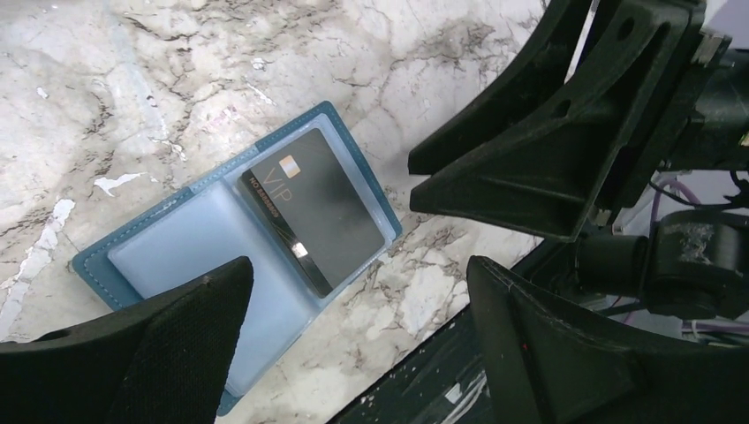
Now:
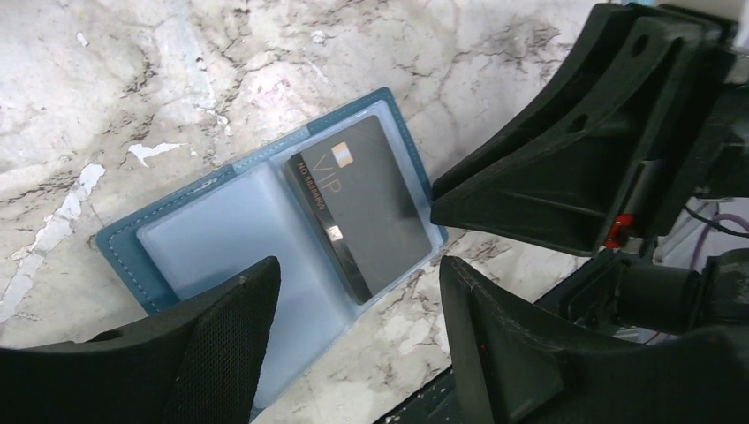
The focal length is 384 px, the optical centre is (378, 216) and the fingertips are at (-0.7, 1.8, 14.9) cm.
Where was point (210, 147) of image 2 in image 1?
[168, 172]
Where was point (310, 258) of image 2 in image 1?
[270, 260]
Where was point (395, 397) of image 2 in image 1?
[367, 379]
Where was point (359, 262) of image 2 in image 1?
[316, 260]
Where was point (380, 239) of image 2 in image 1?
[334, 238]
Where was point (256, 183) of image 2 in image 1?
[213, 200]
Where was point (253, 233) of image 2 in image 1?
[215, 244]
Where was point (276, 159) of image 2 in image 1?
[228, 177]
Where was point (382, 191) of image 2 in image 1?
[332, 194]
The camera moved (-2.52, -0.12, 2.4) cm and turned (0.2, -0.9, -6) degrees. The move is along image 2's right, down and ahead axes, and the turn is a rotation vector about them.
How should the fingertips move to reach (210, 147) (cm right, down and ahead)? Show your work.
In image 1: (168, 172)
Lens distortion: small
With the camera's turn undone = (168, 172) rotated by (-0.2, 0.9, 6) degrees = (181, 153)
Parallax in x = 181 − 210 = -29 px
Pixels from centre = 181 − 378 = -197 px
Depth = (focal length × move right − pixels from centre × move ahead) ÷ parallax = (384 × (-2.52) − (-197) × 2.4) ÷ (-29) = (-967.68 − (-472.8)) ÷ (-29) = -494.88 ÷ (-29) = 17.1 cm
Right of the camera = (x − centre x) × depth ÷ focal length = (210 − 378) × 17.1 ÷ 384 = -7.5 cm
Down from the camera = (y − centre y) × depth ÷ focal length = (147 − 216) × 17.1 ÷ 384 = -3.1 cm
From the fingertips = (right, down, depth) − fingertips = (-7.5, -3.1, 17.1) − (-0.7, 1.8, 14.9) = (-6.8, -4.9, 2.2) cm
Between the fingers? no
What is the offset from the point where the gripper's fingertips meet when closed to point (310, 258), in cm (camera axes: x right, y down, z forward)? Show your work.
In image 1: (270, 260)
Lens distortion: small
With the camera's turn undone = (270, 260) rotated by (-0.2, 0.9, 6) degrees = (272, 250)
Parallax in x = 272 − 310 = -38 px
Pixels from centre = 272 − 378 = -106 px
Depth = (focal length × move right − pixels from centre × move ahead) ÷ parallax = (384 × (-2.52) − (-106) × 2.4) ÷ (-38) = (-967.68 − (-254.4)) ÷ (-38) = -713.28 ÷ (-38) = 18.8 cm
Right of the camera = (x − centre x) × depth ÷ focal length = (310 − 378) × 18.8 ÷ 384 = -3.3 cm
Down from the camera = (y − centre y) × depth ÷ focal length = (258 − 216) × 18.8 ÷ 384 = 2.1 cm
From the fingertips = (right, down, depth) − fingertips = (-3.3, 2.1, 18.8) − (-0.7, 1.8, 14.9) = (-2.6, 0.3, 3.9) cm
Between the fingers? no
